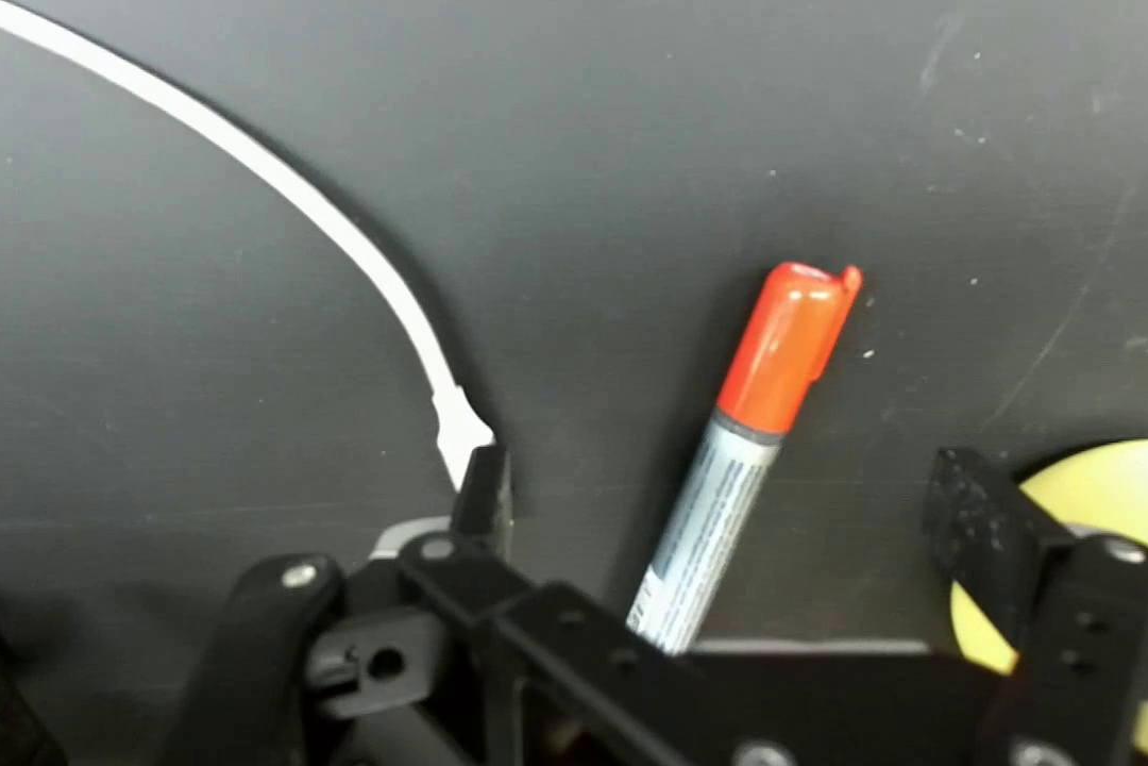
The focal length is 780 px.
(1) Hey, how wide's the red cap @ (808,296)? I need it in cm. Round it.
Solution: Approx. 2 cm
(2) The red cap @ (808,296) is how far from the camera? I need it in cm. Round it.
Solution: Approx. 17 cm
